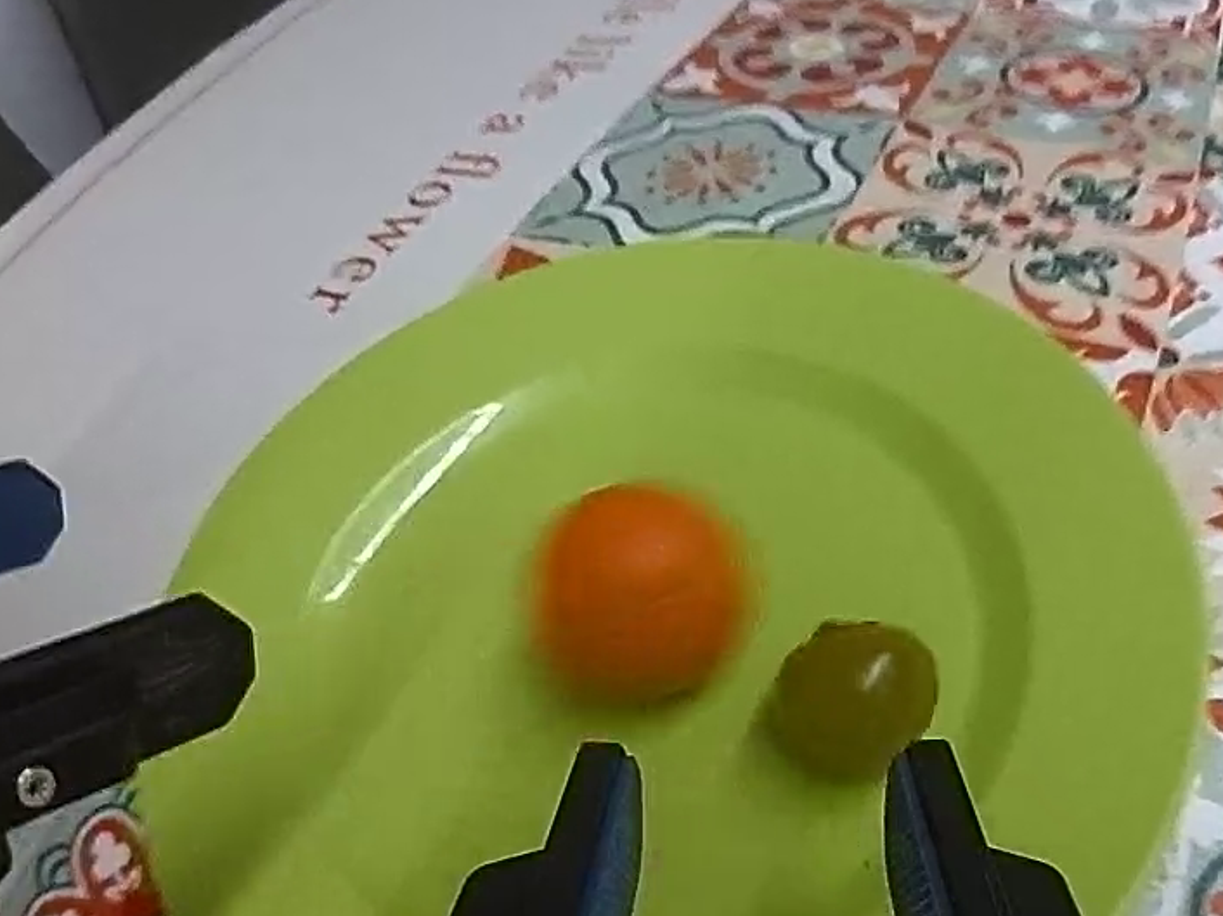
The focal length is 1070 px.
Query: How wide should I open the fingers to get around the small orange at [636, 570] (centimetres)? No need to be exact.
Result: About 4 cm.
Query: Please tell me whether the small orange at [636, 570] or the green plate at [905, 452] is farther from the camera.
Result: The green plate is the farther one.
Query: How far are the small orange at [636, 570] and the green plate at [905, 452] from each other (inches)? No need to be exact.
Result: Looks like 3 in.
